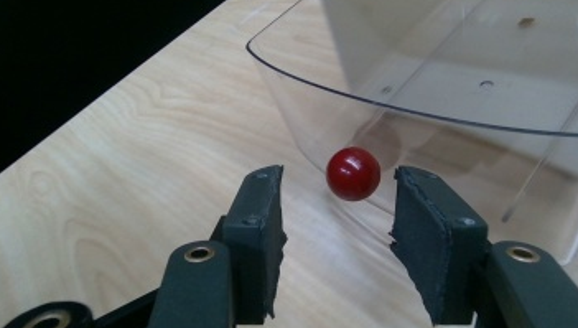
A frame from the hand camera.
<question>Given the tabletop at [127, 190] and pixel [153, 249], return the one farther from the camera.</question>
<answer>tabletop at [127, 190]</answer>
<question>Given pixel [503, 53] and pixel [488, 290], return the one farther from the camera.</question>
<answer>pixel [503, 53]</answer>
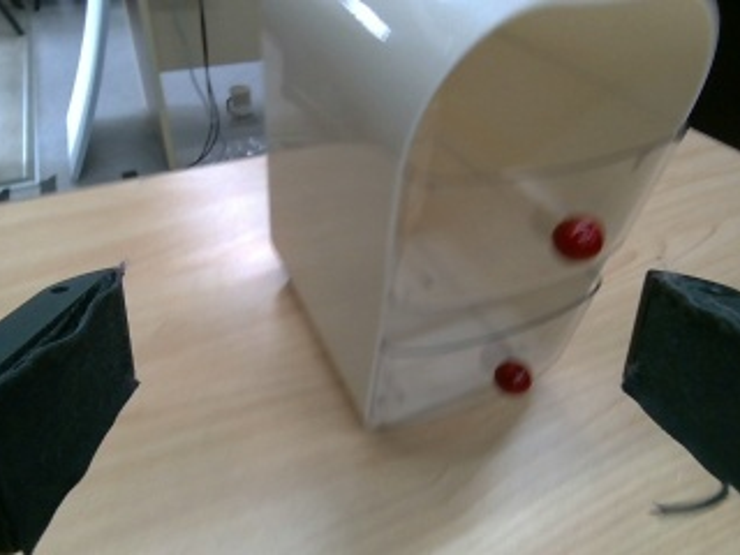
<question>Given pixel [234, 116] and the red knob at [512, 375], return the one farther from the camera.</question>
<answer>pixel [234, 116]</answer>
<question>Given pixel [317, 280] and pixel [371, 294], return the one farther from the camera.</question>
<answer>pixel [317, 280]</answer>
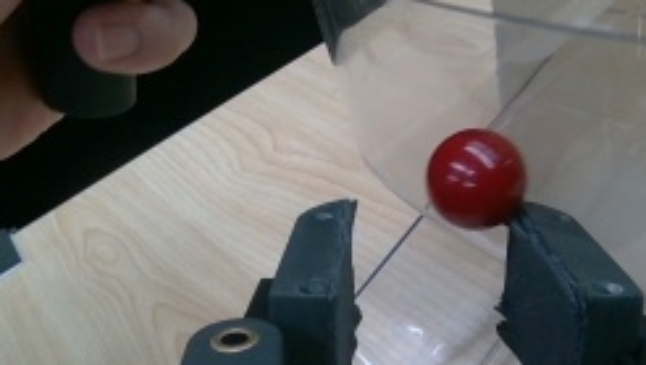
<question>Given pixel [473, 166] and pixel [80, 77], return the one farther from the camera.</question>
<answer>pixel [80, 77]</answer>
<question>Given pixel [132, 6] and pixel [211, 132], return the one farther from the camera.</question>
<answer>pixel [211, 132]</answer>
